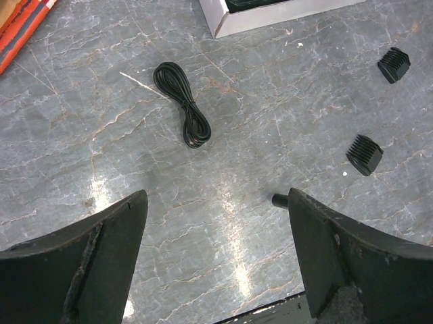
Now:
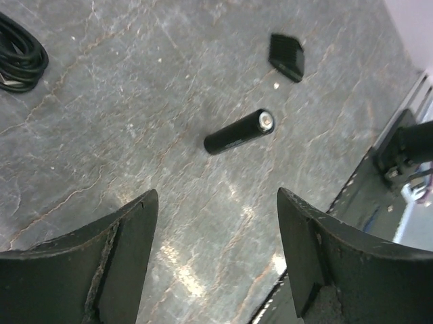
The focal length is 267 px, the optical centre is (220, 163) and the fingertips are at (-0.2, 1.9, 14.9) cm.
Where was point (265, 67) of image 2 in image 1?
[341, 158]
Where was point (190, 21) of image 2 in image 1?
[296, 119]
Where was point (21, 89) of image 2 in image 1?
[194, 146]
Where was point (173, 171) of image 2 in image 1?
[248, 206]
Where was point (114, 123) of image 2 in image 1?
[227, 171]
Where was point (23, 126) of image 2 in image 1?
[189, 162]
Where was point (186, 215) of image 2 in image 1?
[244, 233]
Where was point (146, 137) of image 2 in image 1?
[241, 184]
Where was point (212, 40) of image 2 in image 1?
[307, 134]
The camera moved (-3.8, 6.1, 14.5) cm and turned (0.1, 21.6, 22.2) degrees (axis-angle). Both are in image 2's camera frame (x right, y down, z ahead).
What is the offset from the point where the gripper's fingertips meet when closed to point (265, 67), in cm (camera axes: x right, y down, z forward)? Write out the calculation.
In image 1: (341, 158)
Lens distortion: small
Without the rotation = (341, 158) rotated by (-0.1, -21.6, -22.2) degrees = (226, 136)
Shift in y = 136 - 67 = 69 px
Pixels from centre = 136 - 163 = -27 px
Depth = (focal length * move down - pixels from centre * move ahead) / shift = (267 * 6.1 - (-27) * 14.5) / 69 = (1628.7 - (-391.5)) / 69 = 2020.2 / 69 = 29.3 cm
Right of the camera = (x - centre x) * depth / focal length = (265 - 220) * 29.3 / 267 = 4.9 cm
Down from the camera = (y - centre y) * depth / focal length = (67 - 163) * 29.3 / 267 = -10.5 cm
From the fingertips = (right, down, depth) - fingertips = (4.9, -10.5, 29.3) - (-0.2, 1.9, 14.9) = (5.1, -12.4, 14.4) cm
Between the fingers? no
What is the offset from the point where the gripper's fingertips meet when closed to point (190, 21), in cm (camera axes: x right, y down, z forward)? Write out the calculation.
In image 1: (296, 119)
Lens distortion: small
Without the rotation = (296, 119) rotated by (-0.1, -21.6, -22.2) degrees = (174, 115)
Shift in y = 115 - 21 = 94 px
Pixels from centre = 115 - 163 = -48 px
Depth = (focal length * move down - pixels from centre * move ahead) / shift = (267 * 6.1 - (-48) * 14.5) / 94 = (1628.7 - (-696)) / 94 = 2324.7 / 94 = 24.7 cm
Right of the camera = (x - centre x) * depth / focal length = (190 - 220) * 24.7 / 267 = -2.8 cm
Down from the camera = (y - centre y) * depth / focal length = (21 - 163) * 24.7 / 267 = -13.1 cm
From the fingertips = (right, down, depth) - fingertips = (-2.8, -13.1, 24.7) - (-0.2, 1.9, 14.9) = (-2.6, -15.0, 9.8) cm
Between the fingers? no
